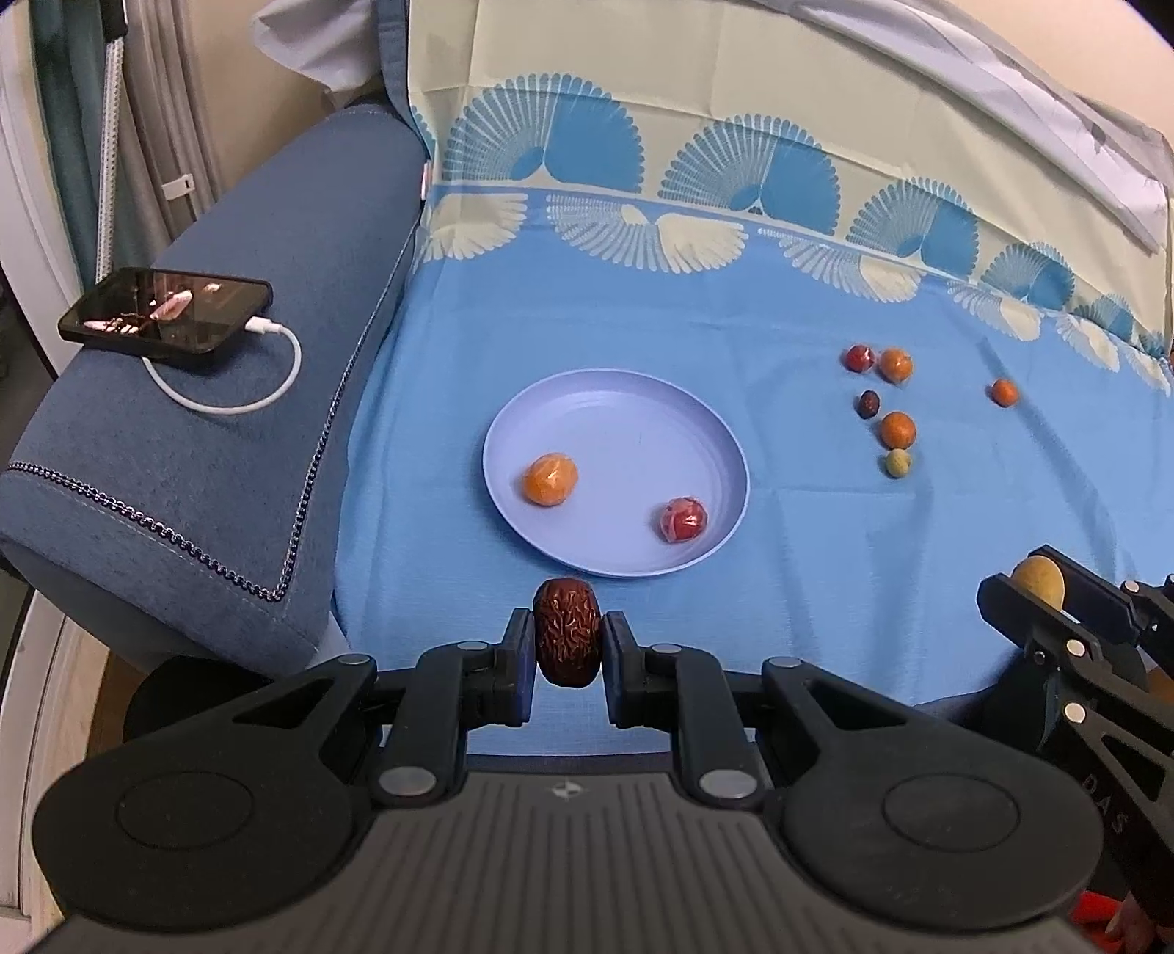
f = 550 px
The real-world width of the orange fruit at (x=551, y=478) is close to 0.035 m.
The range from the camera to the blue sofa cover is 0.559 m.
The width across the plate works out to 0.197 m.
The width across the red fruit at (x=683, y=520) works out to 0.035 m.
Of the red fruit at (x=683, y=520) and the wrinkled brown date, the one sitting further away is the red fruit.
